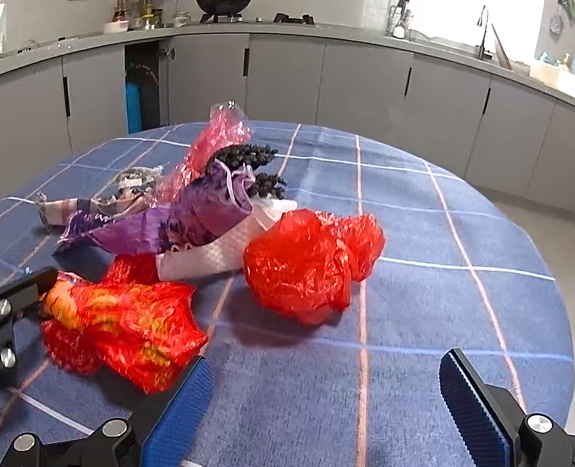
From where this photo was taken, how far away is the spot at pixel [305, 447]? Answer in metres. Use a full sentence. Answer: The spot at pixel [305, 447] is at a depth of 0.133 m.
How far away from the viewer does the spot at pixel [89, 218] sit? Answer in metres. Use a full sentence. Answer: In camera coordinates, the spot at pixel [89, 218] has a depth of 0.245 m.
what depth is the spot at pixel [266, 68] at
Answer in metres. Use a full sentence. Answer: The distance between the lens and the spot at pixel [266, 68] is 1.653 m.
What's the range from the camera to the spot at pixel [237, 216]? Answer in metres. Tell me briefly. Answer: The depth of the spot at pixel [237, 216] is 0.162 m.
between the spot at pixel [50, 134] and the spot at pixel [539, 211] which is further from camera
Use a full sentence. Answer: Of the spot at pixel [50, 134] and the spot at pixel [539, 211], the one with the larger depth is the spot at pixel [539, 211].
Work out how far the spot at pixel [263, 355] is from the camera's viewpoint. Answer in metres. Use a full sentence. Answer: The distance between the lens and the spot at pixel [263, 355] is 0.181 m.
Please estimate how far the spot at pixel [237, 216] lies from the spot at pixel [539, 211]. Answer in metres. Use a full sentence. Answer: The distance of the spot at pixel [237, 216] from the spot at pixel [539, 211] is about 2.308 m.
